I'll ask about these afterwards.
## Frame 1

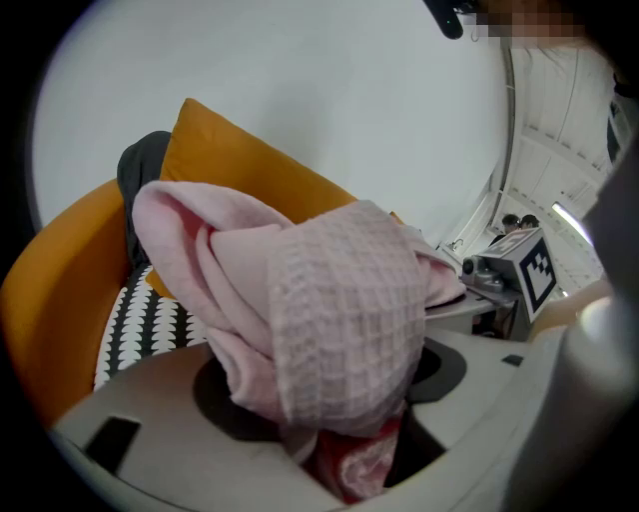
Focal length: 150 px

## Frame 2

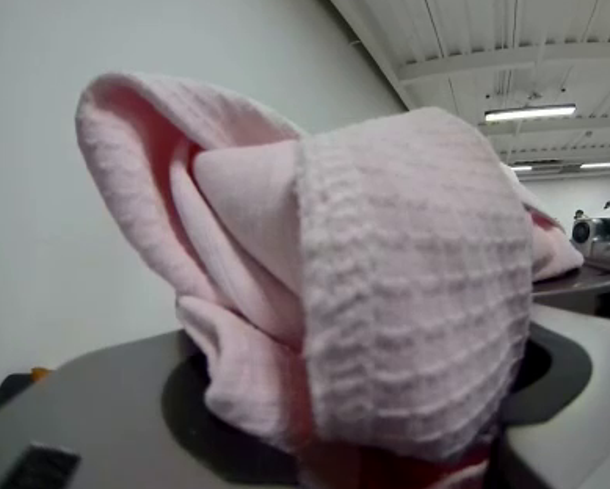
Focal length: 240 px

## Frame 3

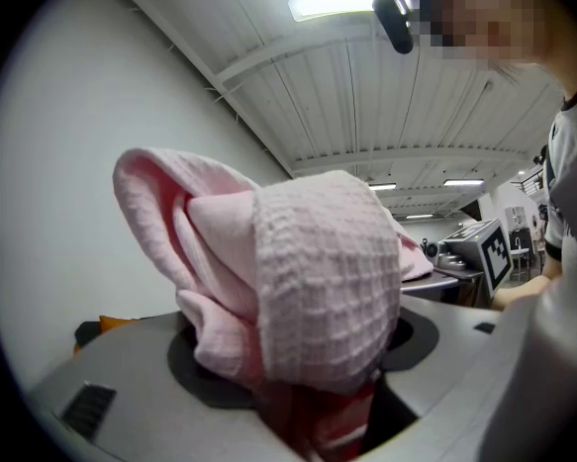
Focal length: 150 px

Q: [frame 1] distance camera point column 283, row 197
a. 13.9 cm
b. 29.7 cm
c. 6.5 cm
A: b
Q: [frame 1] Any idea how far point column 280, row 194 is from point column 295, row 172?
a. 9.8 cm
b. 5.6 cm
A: b
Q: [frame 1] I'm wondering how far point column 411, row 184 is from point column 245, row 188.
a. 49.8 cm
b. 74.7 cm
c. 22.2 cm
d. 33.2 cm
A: b
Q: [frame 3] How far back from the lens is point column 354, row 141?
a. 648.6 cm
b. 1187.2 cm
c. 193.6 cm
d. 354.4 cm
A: c
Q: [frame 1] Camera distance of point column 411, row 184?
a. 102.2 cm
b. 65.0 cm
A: b
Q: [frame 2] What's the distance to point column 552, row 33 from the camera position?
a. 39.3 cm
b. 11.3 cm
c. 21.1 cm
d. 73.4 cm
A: d
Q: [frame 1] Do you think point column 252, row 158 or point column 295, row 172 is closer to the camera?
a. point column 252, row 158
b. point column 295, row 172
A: a
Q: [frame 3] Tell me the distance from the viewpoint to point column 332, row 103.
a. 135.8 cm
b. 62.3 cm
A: a
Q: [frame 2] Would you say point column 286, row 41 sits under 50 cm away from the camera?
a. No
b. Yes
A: a
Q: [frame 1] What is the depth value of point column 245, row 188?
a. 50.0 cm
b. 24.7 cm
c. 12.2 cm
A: b
